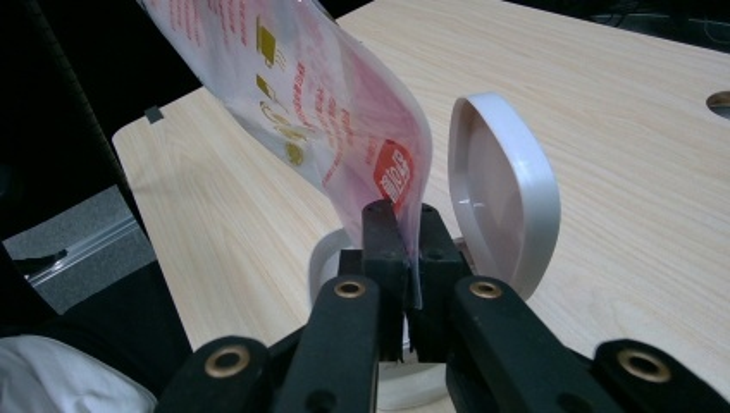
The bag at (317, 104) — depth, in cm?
14.9 cm

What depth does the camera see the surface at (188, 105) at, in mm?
551 mm

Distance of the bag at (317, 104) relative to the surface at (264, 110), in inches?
1.5 in

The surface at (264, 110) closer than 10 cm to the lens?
Nope

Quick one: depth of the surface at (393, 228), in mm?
95 mm

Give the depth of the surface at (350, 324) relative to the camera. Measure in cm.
6.2 cm

